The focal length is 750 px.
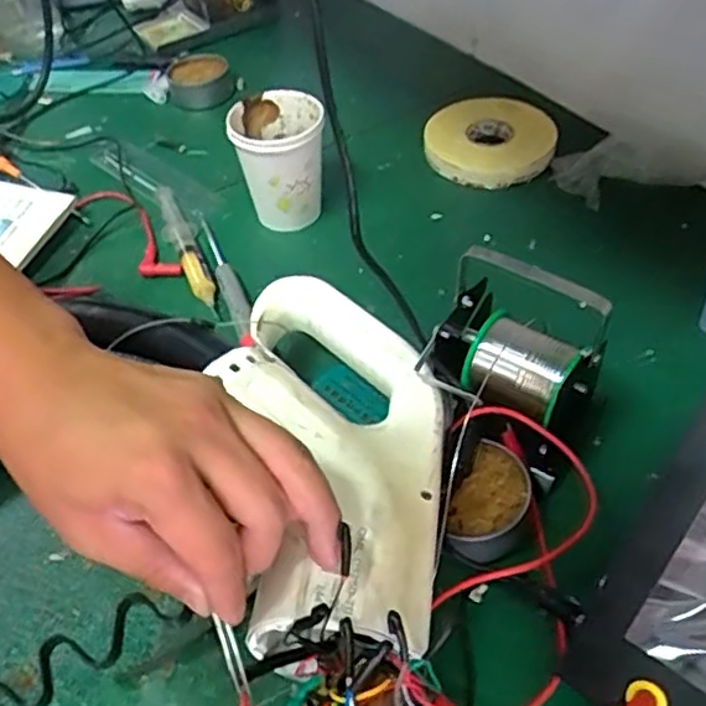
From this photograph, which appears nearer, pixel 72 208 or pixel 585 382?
pixel 585 382

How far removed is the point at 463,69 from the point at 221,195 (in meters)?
0.382

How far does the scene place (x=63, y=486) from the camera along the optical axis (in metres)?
0.279

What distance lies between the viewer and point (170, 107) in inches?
30.97

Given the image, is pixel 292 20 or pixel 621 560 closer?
pixel 621 560

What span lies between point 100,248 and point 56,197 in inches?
2.20

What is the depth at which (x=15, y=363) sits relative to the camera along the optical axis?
0.981 ft

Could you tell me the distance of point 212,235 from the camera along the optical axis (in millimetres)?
612

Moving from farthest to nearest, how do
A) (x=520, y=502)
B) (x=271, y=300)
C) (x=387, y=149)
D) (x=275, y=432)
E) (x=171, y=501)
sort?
(x=387, y=149), (x=271, y=300), (x=520, y=502), (x=275, y=432), (x=171, y=501)

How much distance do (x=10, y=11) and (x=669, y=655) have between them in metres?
0.999

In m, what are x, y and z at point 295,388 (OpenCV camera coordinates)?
(-0.031, 0.019, 0.406)

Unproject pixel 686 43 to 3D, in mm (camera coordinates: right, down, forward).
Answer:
(245, -227, 549)

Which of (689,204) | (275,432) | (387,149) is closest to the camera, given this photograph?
(275,432)

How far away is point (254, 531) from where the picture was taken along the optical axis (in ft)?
0.975

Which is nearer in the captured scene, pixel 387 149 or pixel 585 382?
pixel 585 382

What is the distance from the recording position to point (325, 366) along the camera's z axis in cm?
49.0

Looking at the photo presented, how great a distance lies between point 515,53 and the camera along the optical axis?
2.499 feet

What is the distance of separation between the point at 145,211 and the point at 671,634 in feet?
1.693

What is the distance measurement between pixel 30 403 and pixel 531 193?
1.591ft

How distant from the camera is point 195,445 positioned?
27.9cm

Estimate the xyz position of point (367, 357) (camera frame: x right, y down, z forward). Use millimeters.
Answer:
(8, 3, 436)

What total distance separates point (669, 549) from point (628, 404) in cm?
17.8

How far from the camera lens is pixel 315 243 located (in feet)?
1.989
